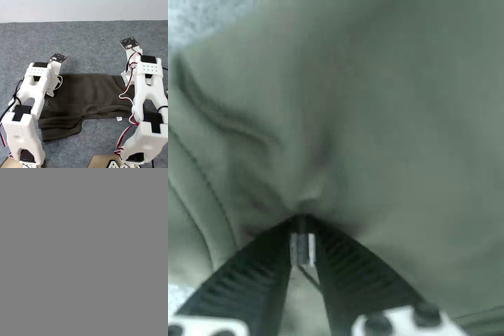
Say the depth of the surface at (214, 53).
9.3 cm
Estimate how far from the lens the olive shirt near (381, 126) is.
10.9 cm
Could you figure out which of the surface at (241, 232) and the surface at (270, 55) is farther away?
The surface at (241, 232)
The surface at (322, 121) — depth?
10.7 cm
How far from the camera would you say the surface at (218, 122) is?
10.4 cm
Distance of the surface at (396, 186) from the lens?
11.8 cm
How far off is the surface at (458, 257) from whoever took this picture?
13.3 cm
I want to know how far the surface at (458, 257) is from the olive shirt near (381, 126).
6.6 cm
